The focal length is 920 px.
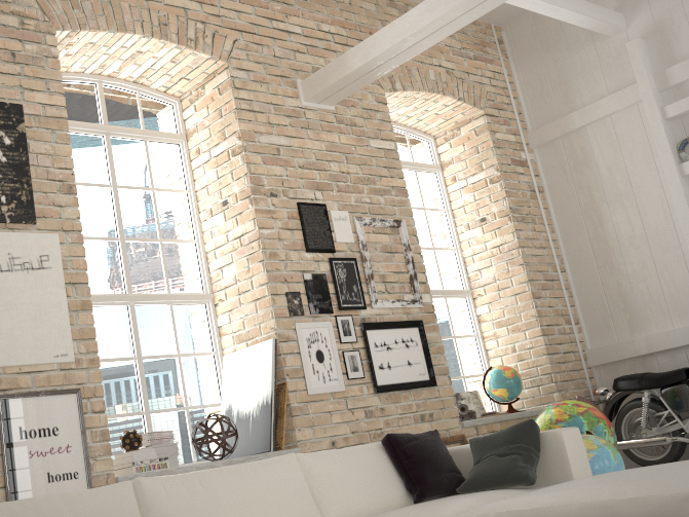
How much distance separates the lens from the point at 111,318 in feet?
20.7

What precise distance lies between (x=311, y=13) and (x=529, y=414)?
3.89 m

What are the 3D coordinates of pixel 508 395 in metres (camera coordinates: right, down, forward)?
(1.45, 1.21, 8.38)

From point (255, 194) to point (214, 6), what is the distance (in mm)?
1527

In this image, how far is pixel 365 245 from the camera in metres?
7.28

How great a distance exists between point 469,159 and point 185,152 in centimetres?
324

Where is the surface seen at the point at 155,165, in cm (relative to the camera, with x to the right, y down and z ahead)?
(-146, -71, 695)

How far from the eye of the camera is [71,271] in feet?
17.7

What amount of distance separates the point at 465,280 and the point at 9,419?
5334 millimetres

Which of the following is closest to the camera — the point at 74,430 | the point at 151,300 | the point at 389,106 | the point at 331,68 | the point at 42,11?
the point at 74,430

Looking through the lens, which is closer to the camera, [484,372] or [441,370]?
[441,370]

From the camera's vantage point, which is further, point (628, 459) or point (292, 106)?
point (628, 459)

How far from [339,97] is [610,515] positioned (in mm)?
4634

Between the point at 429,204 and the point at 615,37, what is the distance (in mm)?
2331

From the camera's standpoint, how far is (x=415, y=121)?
919 cm

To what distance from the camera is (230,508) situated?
13.3 ft

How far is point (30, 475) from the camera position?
4.85 m

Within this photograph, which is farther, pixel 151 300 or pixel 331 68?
pixel 331 68

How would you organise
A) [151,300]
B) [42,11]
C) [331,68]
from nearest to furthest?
[42,11] < [151,300] < [331,68]

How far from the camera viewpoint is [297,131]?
7151 millimetres

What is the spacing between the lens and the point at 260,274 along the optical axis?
654 centimetres

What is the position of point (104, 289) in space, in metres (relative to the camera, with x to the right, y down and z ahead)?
(-1.69, 0.22, 6.32)

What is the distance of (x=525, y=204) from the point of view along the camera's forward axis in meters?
9.11
